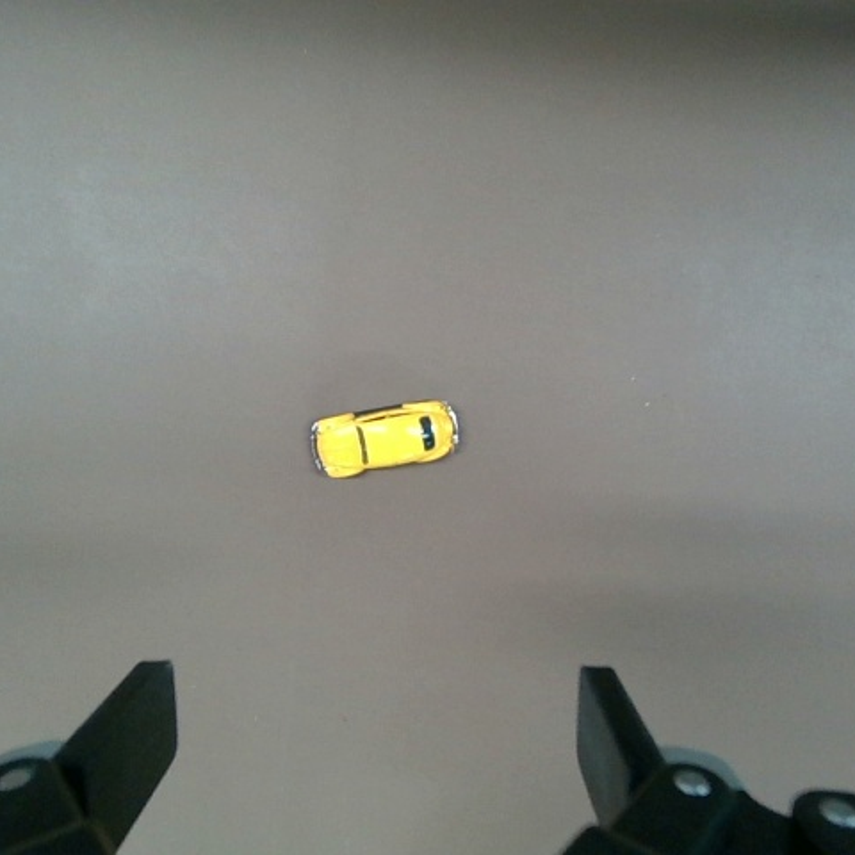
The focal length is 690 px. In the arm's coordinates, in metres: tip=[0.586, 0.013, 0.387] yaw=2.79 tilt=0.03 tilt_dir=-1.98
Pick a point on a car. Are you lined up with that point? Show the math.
Car: pixel (385, 440)
Spot straight below the gripper: (409, 462)
Gap right in the picture ≈ -0.016 m
Gap up in the picture ≈ 0.021 m
Picture right, in the arm's axes = (cos(yaw), sin(yaw)) = (cos(2.79), sin(2.79)) = (-0.939, 0.344)
Picture up, in the arm's axes = (-sin(yaw), cos(yaw)) = (-0.344, -0.939)
Move = gap right · picture right + gap up · picture up = -0.016 · (-0.939, 0.344) + 0.021 · (-0.344, -0.939) = (0.008, -0.025) m
Target = tip + move = (0.586, 0.013) + (0.008, -0.025) = (0.594, -0.012) m
Length of the move = √(0.008² + (-0.025)²) = 0.026 m
Lined up (within 0.02 m)? 0.026 ≥ 0.02, so no
